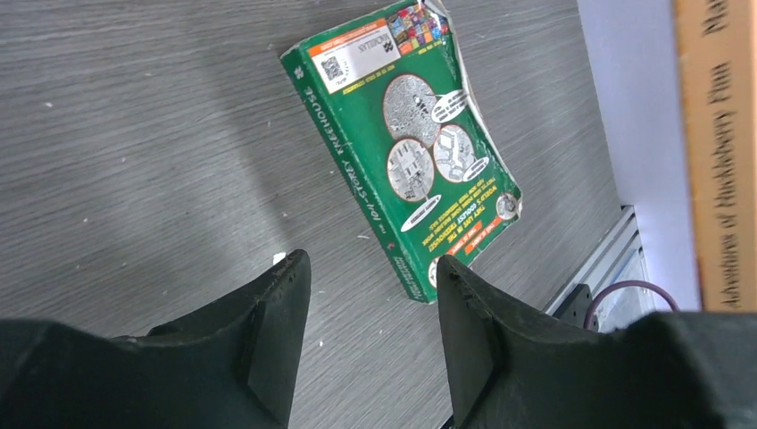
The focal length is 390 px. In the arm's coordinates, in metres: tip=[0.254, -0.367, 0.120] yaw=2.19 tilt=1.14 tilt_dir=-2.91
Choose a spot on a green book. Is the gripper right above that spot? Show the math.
Green book: pixel (377, 71)
Going straight down, the gripper lands at: (264, 264)
Error right in the picture ~ 0.057 m
Error up in the picture ~ 0.126 m
Picture right, in the arm's axes = (cos(yaw), sin(yaw)) = (cos(2.19), sin(2.19)) = (-0.580, 0.814)
Picture up, in the arm's axes = (-sin(yaw), cos(yaw)) = (-0.814, -0.580)
Move = error right * picture right + error up * picture up = 0.057 * (-0.580, 0.814) + 0.126 * (-0.814, -0.580) = (-0.136, -0.027) m
New position = tip + move = (0.254, -0.367) + (-0.136, -0.027) = (0.118, -0.394) m
Distance to move = sqrt((-0.136)**2 + (-0.027)**2) = 0.139 m
Lined up (within 0.02 m)? 0.139 >= 0.02, so no
